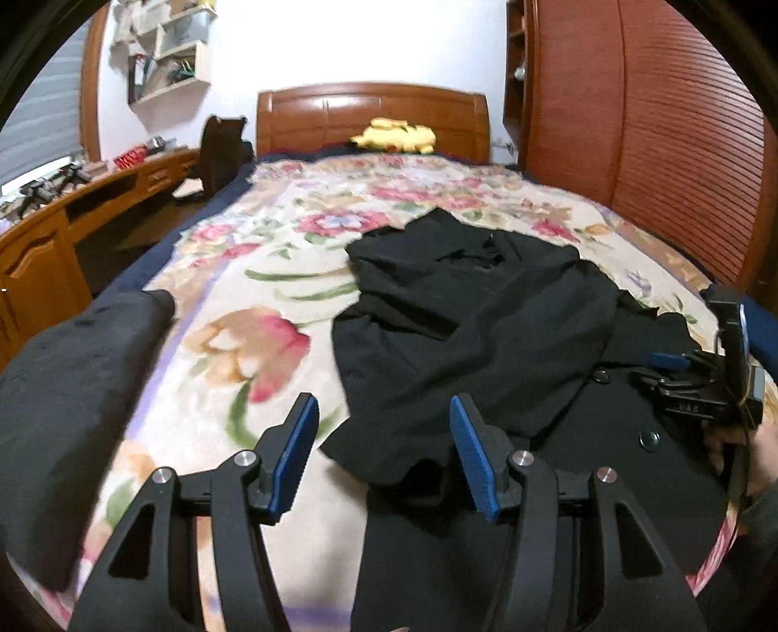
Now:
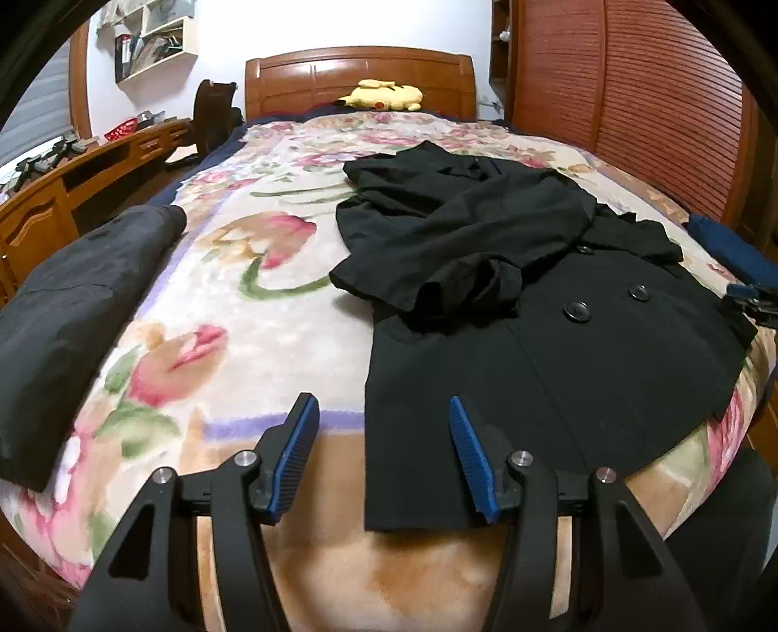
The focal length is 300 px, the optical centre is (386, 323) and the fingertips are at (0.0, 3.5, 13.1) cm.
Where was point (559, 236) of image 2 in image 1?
[577, 373]
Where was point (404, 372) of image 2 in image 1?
[394, 580]
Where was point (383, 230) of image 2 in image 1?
[383, 367]
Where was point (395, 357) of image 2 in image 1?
[386, 563]
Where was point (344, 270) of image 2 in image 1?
[336, 444]
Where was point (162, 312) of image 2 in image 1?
[151, 441]
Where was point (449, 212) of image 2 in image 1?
[459, 348]
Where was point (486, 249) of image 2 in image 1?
[496, 406]
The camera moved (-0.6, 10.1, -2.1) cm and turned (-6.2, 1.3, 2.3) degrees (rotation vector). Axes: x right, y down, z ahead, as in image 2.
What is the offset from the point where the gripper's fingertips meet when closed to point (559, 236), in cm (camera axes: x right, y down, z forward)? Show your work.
In image 1: (577, 373)
Lens distortion: too large to triangulate
Estimated depth ≈ 26.0 cm
Right of the camera ≈ 17.6 cm
Down from the camera ≈ -8.8 cm
From the fingertips = (right, down, depth) - fingertips = (17.6, -8.8, 26.0) - (0.0, 3.5, 13.1) = (17.6, -12.3, 12.9) cm
Between the fingers? no
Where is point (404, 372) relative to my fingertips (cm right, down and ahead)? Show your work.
In image 1: (394, 580)
Lens distortion: too large to triangulate
Estimated depth ≈ 14.6 cm
Right of the camera = (x - centre x) × depth / focal length = (404 - 386) × 14.6 / 300 = 0.9 cm
Down from the camera = (y - centre y) × depth / focal length = (372 - 323) × 14.6 / 300 = 2.4 cm
From the fingertips = (right, down, depth) - fingertips = (0.9, 2.4, 14.6) - (0.0, 3.5, 13.1) = (0.9, -1.1, 1.5) cm
Between the fingers? no
